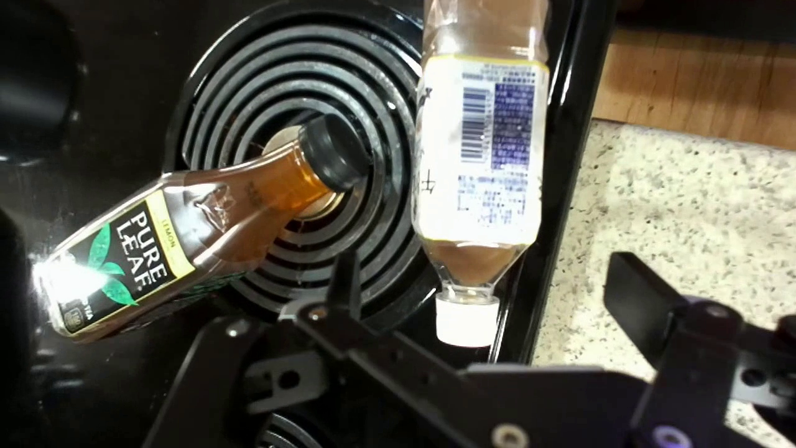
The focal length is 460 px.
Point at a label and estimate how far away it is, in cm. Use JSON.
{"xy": [482, 95], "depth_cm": 20.7}
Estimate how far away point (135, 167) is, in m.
0.350
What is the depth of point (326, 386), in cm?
11.5
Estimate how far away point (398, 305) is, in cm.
27.8
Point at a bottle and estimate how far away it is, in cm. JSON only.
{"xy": [189, 232], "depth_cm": 24.4}
